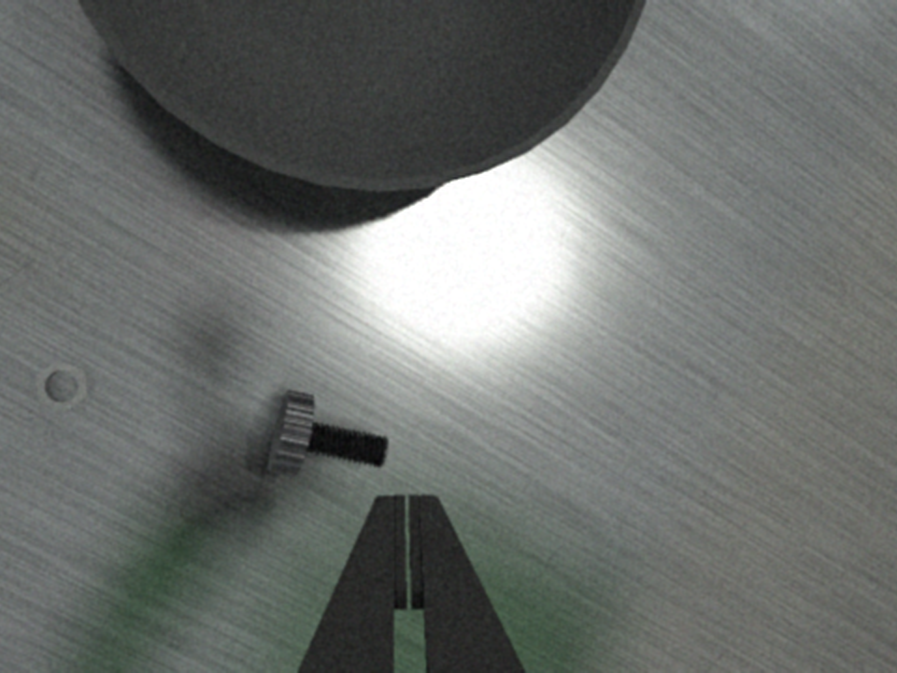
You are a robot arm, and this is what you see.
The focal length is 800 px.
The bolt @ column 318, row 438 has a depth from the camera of 0.228 m.
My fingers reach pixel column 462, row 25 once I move 0.018 m right, 0.099 m up and 0.118 m forward.
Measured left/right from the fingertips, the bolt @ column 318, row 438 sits 0.024 m left.
